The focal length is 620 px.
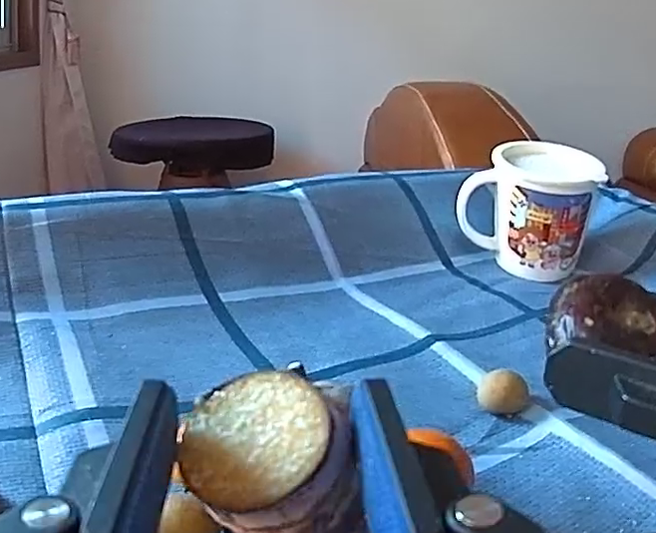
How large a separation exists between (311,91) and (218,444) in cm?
246.6

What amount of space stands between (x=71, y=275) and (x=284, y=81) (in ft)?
7.239

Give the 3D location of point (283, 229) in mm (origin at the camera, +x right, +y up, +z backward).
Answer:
(-34, 29, -469)

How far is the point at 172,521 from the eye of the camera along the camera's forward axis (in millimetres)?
200

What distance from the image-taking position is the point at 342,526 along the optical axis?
0.404 ft

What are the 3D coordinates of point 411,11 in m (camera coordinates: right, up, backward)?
(0.360, 1.037, -2.340)

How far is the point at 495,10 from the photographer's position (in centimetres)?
233.3

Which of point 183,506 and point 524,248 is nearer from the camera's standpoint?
point 183,506

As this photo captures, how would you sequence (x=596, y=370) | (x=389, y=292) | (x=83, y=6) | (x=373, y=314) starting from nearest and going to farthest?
(x=596, y=370) → (x=373, y=314) → (x=389, y=292) → (x=83, y=6)

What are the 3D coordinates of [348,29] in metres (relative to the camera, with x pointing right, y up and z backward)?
(0.098, 0.966, -2.371)

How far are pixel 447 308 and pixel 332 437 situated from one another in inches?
13.10

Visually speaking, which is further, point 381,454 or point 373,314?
point 373,314

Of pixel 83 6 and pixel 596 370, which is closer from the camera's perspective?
pixel 596 370

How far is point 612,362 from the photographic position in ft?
0.449

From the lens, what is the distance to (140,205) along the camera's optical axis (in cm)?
43.5

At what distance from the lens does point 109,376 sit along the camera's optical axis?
1.012ft

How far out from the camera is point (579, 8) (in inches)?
91.46

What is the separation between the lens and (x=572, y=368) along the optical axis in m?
0.145

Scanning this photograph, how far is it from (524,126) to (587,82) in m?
1.276

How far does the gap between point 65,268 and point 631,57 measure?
271.1 centimetres

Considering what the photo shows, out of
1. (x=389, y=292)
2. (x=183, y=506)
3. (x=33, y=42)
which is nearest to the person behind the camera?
(x=183, y=506)

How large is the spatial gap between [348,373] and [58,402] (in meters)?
0.159

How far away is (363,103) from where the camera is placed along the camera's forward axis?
2.483m
